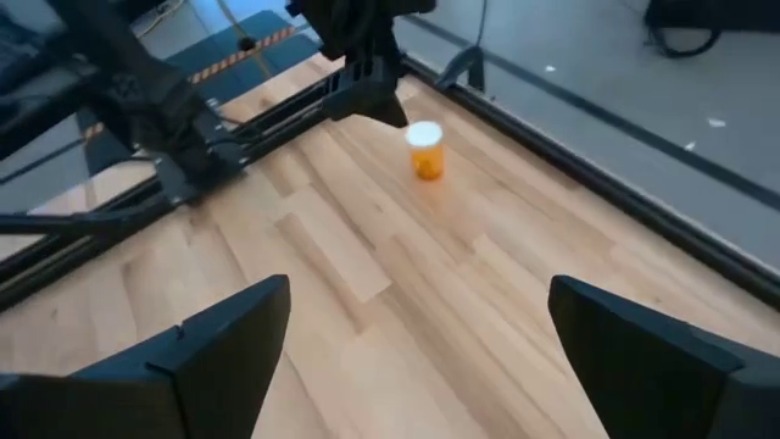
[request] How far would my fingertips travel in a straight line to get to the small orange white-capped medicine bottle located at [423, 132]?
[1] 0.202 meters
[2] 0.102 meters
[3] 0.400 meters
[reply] 3
